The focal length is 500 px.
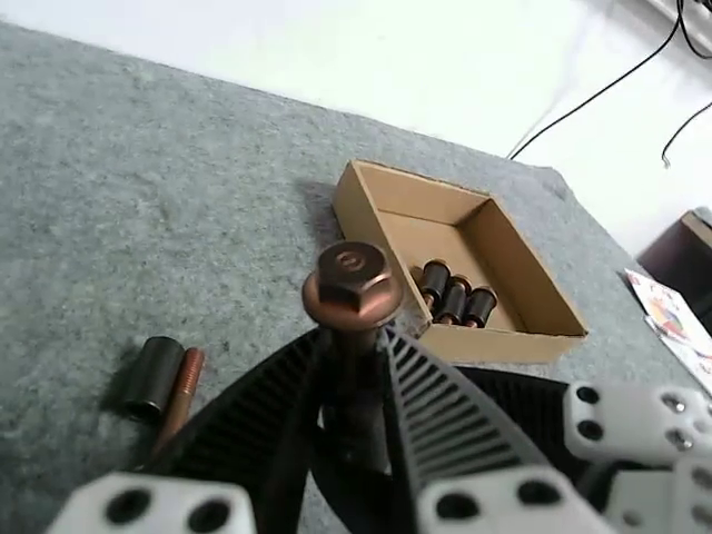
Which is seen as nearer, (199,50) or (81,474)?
(81,474)

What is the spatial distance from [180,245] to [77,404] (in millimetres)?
110

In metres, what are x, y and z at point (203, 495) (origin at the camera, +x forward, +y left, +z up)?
(0.072, 0.022, -0.033)

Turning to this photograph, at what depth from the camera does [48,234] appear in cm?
25.0

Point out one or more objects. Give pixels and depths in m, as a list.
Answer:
- bolt (352,290): 0.097 m
- cardboard box (512,345): 0.326 m

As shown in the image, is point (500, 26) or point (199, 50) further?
point (500, 26)

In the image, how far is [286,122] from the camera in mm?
453

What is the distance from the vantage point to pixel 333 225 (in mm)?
375

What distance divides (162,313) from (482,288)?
8.95 inches

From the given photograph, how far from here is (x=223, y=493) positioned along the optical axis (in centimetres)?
7.3

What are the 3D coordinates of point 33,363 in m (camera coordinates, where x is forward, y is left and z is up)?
(0.203, 0.129, -0.039)

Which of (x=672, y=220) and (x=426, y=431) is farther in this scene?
(x=672, y=220)

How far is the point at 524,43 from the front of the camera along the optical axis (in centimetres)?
57.2

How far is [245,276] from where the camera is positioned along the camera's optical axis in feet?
0.960

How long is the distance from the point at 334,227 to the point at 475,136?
0.357 m

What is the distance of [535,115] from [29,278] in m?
0.621

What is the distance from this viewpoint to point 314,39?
466 mm

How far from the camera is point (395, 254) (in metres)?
0.309
